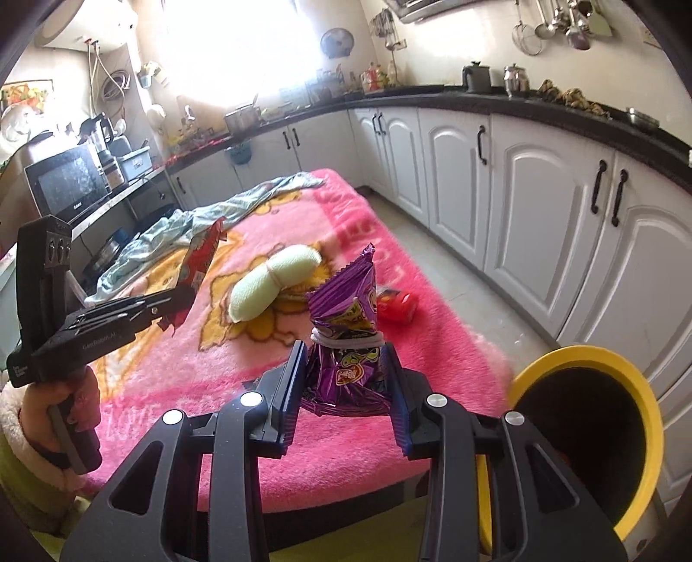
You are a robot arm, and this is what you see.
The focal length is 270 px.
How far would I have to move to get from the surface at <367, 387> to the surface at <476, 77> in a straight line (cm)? 142.2 cm.
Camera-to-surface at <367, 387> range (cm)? 10.3 cm.
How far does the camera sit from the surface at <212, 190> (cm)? 152.1 cm.
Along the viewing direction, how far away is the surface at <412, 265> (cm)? 33.0 cm.
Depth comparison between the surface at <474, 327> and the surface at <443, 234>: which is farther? The surface at <443, 234>.
